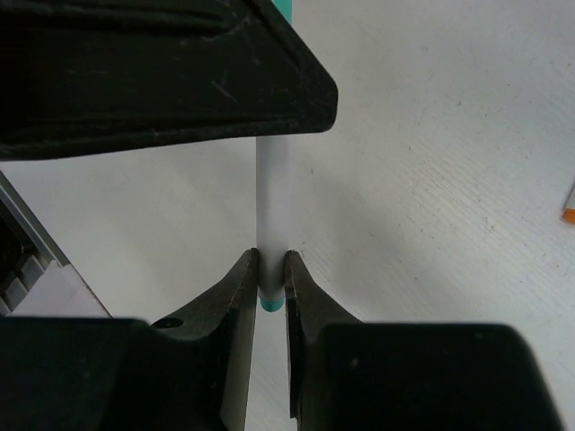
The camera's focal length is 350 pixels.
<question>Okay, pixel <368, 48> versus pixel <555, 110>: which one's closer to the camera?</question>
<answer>pixel <555, 110></answer>
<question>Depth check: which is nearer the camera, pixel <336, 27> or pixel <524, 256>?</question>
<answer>pixel <524, 256></answer>
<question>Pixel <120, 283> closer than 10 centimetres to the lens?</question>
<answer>no</answer>
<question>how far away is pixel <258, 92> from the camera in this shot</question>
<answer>approximately 8 centimetres</answer>
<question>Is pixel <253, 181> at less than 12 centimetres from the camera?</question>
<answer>no</answer>
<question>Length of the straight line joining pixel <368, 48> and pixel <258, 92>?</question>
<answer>approximately 18 centimetres</answer>
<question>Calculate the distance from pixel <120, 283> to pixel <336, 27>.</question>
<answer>approximately 26 centimetres</answer>
